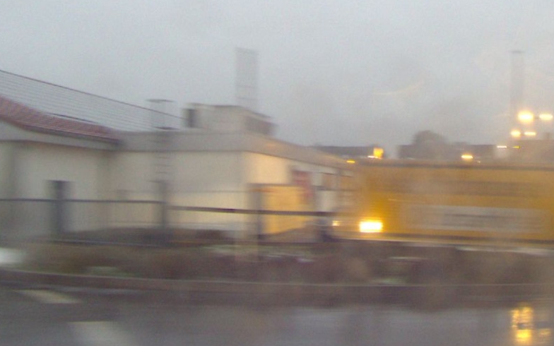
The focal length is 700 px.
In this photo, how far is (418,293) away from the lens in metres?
10.6

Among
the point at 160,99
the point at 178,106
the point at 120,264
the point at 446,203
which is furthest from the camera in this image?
the point at 178,106

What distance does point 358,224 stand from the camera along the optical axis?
14.7 feet

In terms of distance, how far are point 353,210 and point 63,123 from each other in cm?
2308

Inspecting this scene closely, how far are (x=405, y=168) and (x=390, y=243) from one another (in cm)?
47

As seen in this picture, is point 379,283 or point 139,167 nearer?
point 379,283

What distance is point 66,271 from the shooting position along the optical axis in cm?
1226

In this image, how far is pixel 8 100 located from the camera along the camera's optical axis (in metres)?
27.6

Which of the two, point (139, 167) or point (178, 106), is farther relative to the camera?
point (178, 106)

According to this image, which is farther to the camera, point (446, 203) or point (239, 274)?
point (239, 274)

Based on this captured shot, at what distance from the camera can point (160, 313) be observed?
11347mm

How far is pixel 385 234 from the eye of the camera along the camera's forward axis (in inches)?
174

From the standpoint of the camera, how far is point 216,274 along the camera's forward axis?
11911 mm

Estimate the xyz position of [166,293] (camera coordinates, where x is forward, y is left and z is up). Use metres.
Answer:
(10.94, 1.70, -1.80)

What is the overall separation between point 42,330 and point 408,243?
857 inches

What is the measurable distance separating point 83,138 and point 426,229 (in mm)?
22935

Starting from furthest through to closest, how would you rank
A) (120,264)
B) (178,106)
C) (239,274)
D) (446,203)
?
(178,106) → (120,264) → (239,274) → (446,203)

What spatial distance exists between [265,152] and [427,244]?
25.1 metres

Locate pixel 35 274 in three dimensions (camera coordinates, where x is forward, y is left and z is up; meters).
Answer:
(12.02, 4.03, -1.64)

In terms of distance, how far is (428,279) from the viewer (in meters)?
11.5

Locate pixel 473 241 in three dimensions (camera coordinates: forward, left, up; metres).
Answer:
(4.25, -1.23, -0.42)

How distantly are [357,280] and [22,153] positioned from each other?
15.0 metres

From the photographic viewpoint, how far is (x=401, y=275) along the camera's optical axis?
1169 centimetres
